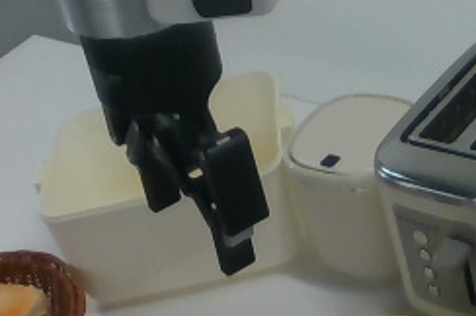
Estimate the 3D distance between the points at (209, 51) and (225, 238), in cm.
11.4
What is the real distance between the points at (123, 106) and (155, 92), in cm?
2.2
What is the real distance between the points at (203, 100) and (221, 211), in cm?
6.3
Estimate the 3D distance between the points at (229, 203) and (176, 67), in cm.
8.2
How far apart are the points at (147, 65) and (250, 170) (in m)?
0.083
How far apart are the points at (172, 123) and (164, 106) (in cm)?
1.8
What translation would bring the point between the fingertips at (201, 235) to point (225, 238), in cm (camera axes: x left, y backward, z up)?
-2.0, 5.5, 0.4
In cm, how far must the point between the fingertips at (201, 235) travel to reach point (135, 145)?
7.4
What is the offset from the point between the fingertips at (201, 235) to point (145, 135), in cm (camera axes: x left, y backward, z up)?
3.0, 3.8, 6.5
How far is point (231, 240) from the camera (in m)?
0.693
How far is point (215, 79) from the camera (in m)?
0.675
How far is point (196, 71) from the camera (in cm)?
65.9
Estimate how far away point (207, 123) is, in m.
0.674
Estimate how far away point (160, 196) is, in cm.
77.8
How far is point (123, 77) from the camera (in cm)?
64.7
